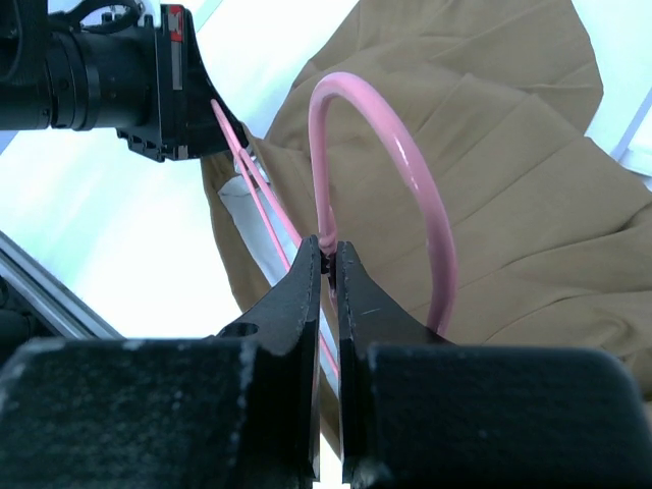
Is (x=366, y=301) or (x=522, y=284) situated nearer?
(x=366, y=301)

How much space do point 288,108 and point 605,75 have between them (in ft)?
1.01

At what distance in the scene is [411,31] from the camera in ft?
1.38

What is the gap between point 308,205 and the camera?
1.215ft

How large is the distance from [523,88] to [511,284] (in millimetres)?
190

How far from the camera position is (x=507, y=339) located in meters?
0.30

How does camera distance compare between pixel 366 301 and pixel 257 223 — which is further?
pixel 257 223

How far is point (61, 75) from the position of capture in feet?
0.76

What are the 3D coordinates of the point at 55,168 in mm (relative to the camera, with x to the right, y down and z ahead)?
(-382, -108, 547)

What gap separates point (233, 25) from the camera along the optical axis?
1.813 feet

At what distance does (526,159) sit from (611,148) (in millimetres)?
74

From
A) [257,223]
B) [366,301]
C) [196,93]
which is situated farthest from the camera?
[257,223]

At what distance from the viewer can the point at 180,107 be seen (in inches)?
10.92

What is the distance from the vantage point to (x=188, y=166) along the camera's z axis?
0.47 meters

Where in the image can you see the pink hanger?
(426, 194)

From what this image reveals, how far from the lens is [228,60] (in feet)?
1.72

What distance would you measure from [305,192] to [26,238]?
1.292ft

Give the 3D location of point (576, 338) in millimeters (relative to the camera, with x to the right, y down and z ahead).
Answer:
(180, 68, 290)
